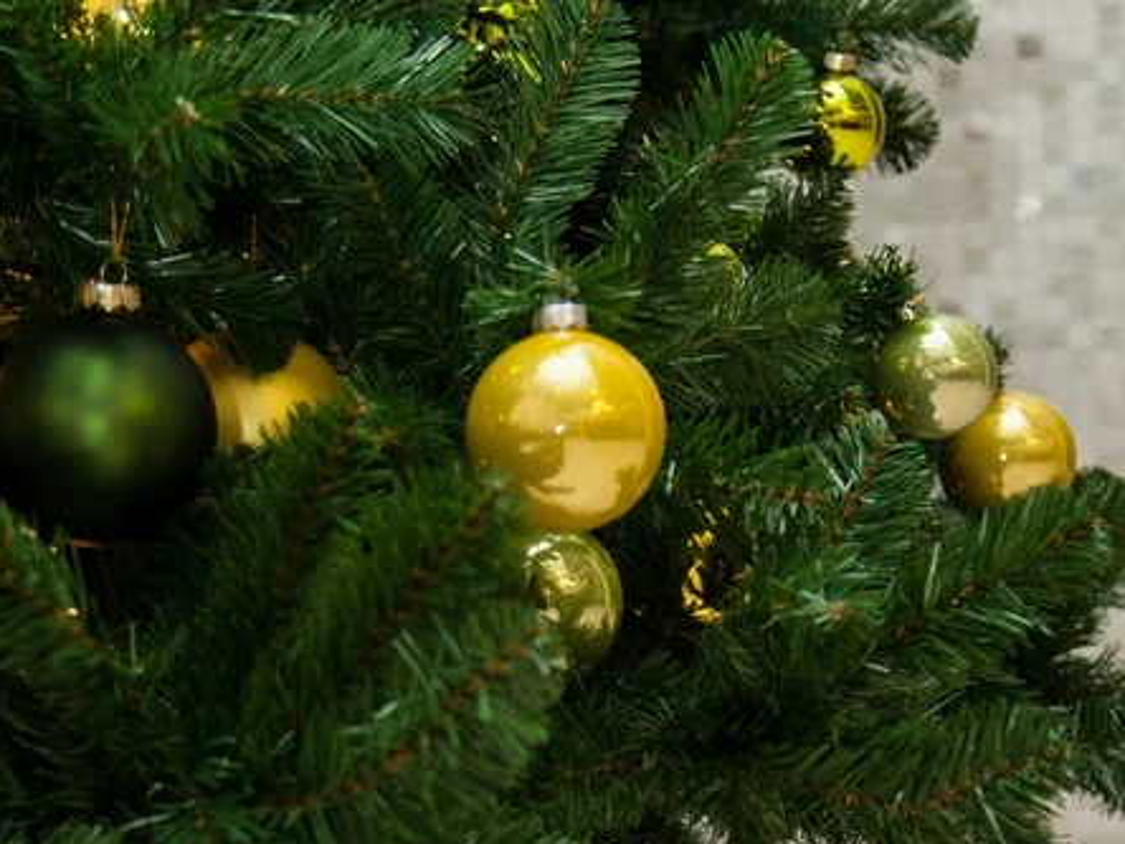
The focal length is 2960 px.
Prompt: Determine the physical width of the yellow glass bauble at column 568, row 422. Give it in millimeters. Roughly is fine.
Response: 78

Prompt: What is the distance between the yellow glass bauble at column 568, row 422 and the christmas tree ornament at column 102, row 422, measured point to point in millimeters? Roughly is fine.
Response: 166

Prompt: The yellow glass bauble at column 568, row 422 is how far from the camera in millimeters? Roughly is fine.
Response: 1059

